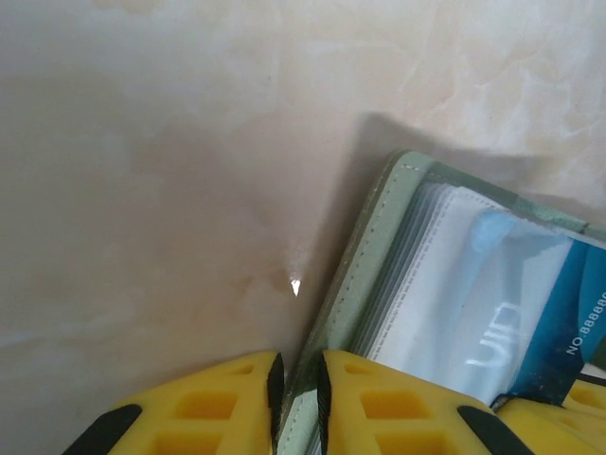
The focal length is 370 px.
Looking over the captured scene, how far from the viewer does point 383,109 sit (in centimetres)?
8.4

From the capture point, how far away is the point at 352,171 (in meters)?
0.09

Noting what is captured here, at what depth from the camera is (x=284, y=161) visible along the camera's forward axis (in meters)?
0.08

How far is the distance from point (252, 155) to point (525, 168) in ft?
0.31

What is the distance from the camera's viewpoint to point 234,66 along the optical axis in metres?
0.07

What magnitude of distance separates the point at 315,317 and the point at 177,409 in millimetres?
40

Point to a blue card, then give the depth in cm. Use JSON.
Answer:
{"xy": [568, 323], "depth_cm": 10.7}

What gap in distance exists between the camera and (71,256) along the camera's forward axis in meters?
0.06

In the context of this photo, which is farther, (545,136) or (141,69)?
(545,136)

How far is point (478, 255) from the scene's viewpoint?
91 mm

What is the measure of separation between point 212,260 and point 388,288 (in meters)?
0.04

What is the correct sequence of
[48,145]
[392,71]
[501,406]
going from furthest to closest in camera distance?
[501,406] → [392,71] → [48,145]

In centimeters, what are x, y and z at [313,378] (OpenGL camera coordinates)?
(0.4, -3.8, -9.5)

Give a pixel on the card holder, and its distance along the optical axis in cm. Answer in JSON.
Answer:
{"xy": [373, 246], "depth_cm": 8.9}

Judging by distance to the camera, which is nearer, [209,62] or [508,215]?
[209,62]

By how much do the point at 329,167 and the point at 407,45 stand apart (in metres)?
0.03

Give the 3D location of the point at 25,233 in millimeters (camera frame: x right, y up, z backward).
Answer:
(-42, 0, -58)

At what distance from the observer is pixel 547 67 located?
108 millimetres

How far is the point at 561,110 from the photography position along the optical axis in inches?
4.65
